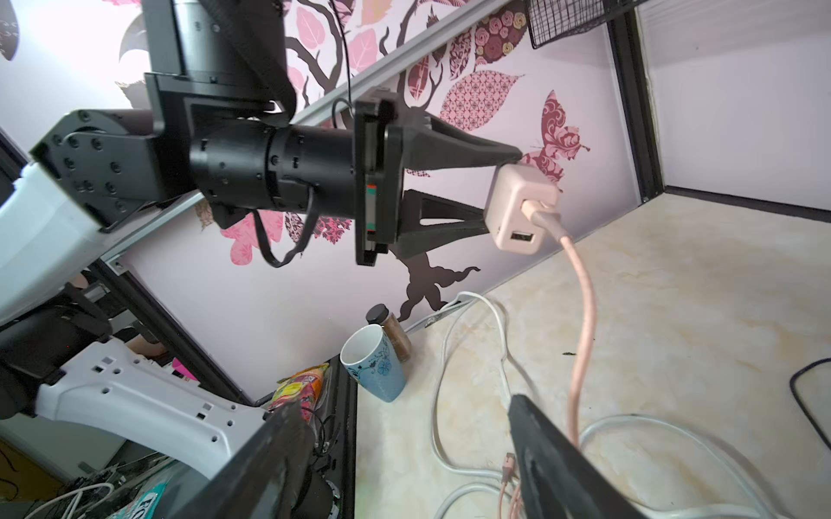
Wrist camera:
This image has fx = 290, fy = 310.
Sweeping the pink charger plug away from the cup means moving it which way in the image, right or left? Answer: right
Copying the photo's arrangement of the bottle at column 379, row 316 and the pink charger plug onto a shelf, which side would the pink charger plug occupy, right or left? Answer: right
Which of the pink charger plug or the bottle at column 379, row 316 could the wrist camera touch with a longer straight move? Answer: the bottle
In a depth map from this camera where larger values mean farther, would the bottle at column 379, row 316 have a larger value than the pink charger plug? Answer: yes
